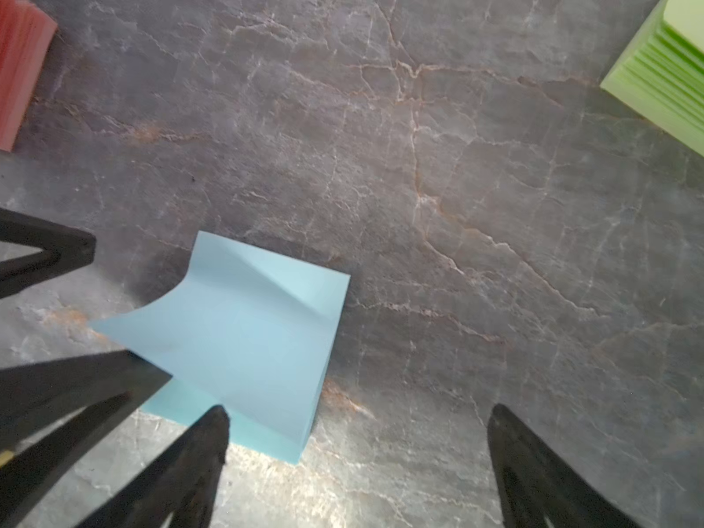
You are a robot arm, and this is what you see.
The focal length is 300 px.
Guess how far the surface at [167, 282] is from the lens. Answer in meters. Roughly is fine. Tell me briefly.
The distance between the lens and the surface at [167, 282] is 0.15 metres.
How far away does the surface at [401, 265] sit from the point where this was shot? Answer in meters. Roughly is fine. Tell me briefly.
From the lens, the surface at [401, 265] is about 0.15 metres away.
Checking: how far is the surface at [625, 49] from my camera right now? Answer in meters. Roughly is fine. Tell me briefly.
The surface at [625, 49] is at a depth of 0.15 metres.
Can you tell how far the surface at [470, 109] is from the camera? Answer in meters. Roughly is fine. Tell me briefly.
From the lens, the surface at [470, 109] is about 0.15 metres away.
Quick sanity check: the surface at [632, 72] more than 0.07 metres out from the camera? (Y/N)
Y
